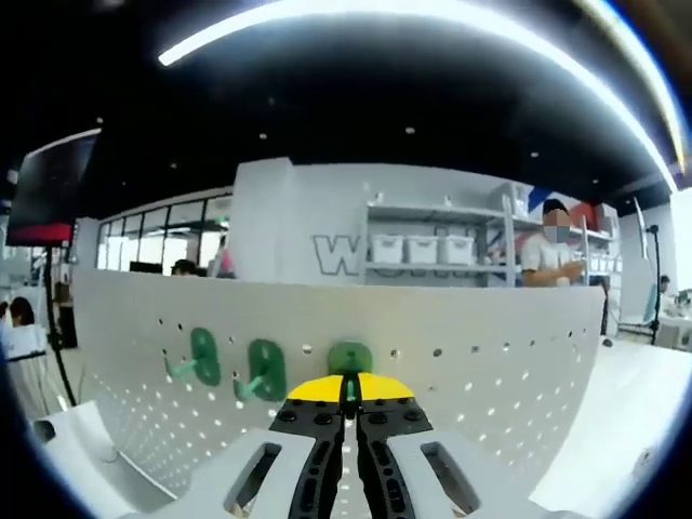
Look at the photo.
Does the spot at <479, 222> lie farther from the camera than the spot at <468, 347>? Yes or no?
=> Yes
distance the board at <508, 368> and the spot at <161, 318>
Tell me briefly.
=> Best guess: 0.265m.
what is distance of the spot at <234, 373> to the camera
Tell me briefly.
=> 0.130m.
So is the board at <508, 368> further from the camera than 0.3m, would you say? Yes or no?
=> No
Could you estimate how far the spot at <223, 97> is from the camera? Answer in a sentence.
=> The spot at <223, 97> sits about 1.523m away.
